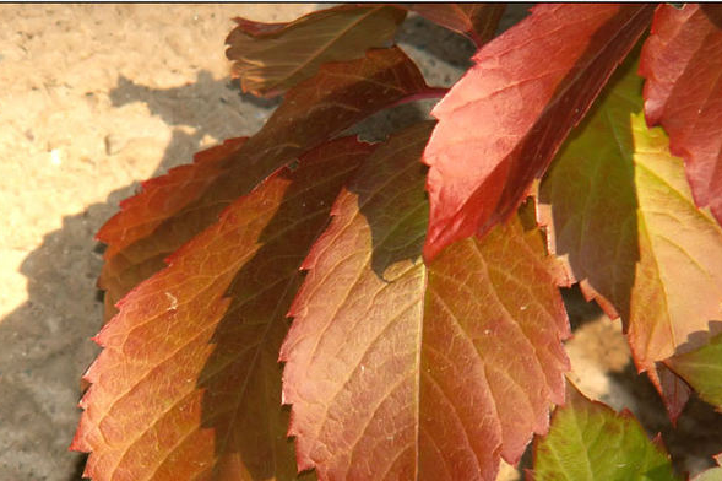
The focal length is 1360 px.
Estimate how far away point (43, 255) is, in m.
0.308
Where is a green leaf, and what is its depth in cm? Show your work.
Position in the image: (642, 233)
Edges: (591, 111), (684, 403)
Span in pixels = √((684 − 591)² + (403 − 111)²) = 306 px
True span ≈ 5.9 cm
Distance from the camera = focal length × true span / span in pixels = 1360 × 5.9 / 306 = 26.2 cm
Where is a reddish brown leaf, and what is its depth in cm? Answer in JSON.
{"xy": [216, 395], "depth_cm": 26.1}
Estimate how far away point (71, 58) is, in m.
0.321
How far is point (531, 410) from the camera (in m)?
0.245
